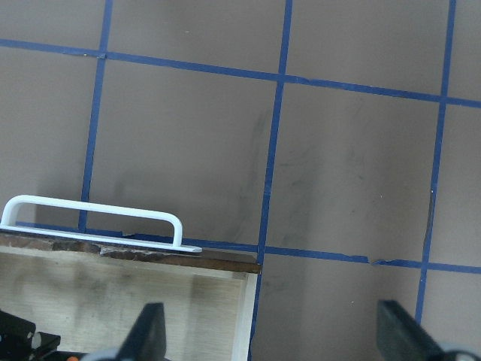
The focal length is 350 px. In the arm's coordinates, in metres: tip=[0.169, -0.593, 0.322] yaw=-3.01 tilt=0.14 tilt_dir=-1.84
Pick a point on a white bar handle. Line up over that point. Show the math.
White bar handle: at (10, 210)
Going straight down, the gripper lands at: (238, 231)
Error right in the image ≈ -0.220 m
Error up in the image ≈ 0.040 m
Image right, in the arm's axes = (cos(yaw), sin(yaw)) = (cos(-3.01), sin(-3.01)) = (-0.991, -0.131)
Image up, in the arm's axes = (-sin(yaw), cos(yaw)) = (0.131, -0.991)
Move = error right × image right + error up × image up = -0.220 × (-0.991, -0.131) + 0.040 × (0.131, -0.991) = (0.223, -0.011) m
Target = tip + move = (0.169, -0.593) + (0.223, -0.011) = (0.392, -0.604) m
Distance to move = √(0.223² + (-0.011)²) = 0.223 m
Lined up before the move (within 0.02 m)? 0.223 ≥ 0.02, so no
